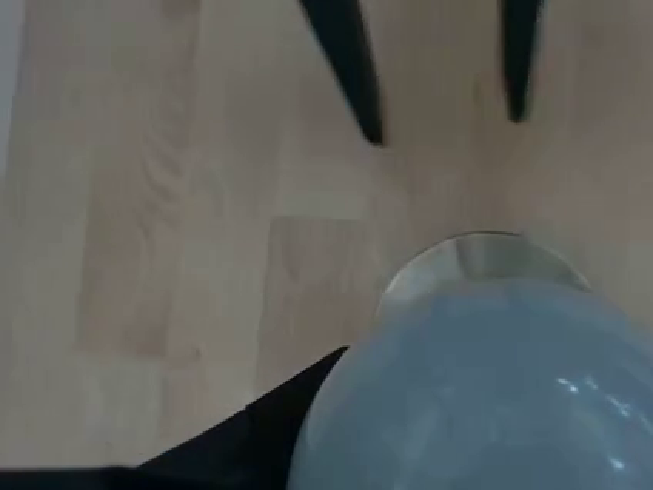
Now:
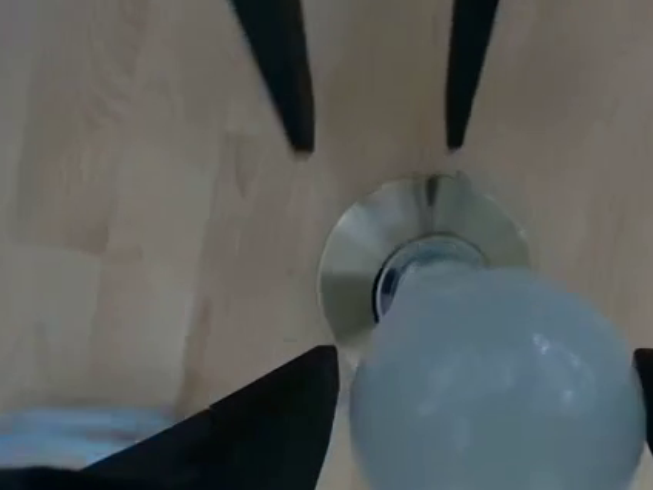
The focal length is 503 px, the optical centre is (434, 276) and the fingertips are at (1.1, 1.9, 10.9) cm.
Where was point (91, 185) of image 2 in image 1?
[146, 289]
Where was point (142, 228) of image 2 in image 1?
[197, 328]
